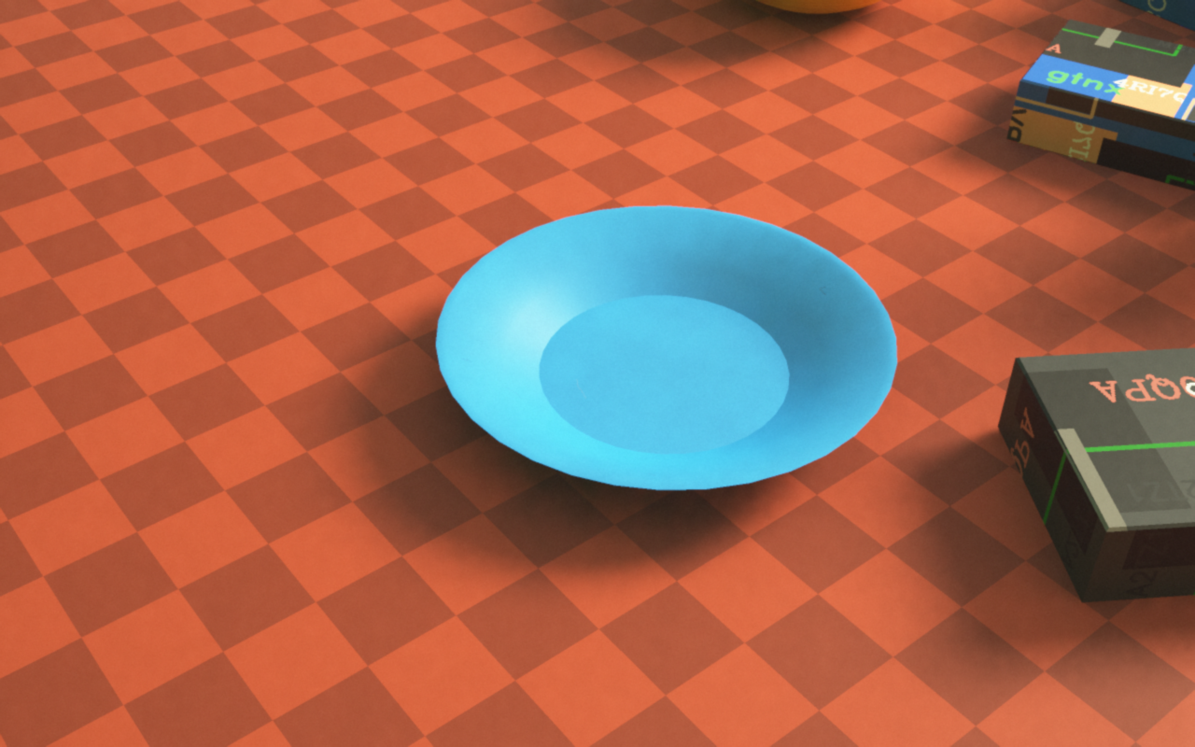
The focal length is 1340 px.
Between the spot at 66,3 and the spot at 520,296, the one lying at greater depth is the spot at 66,3.
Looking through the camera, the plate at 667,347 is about 452 millimetres away.
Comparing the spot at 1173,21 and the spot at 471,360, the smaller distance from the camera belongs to the spot at 471,360.
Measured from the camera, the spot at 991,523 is 395 millimetres away.
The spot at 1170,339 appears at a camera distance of 463 millimetres.
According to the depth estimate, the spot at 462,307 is 444 millimetres from the camera.
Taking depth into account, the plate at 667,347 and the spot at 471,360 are 68 millimetres apart.
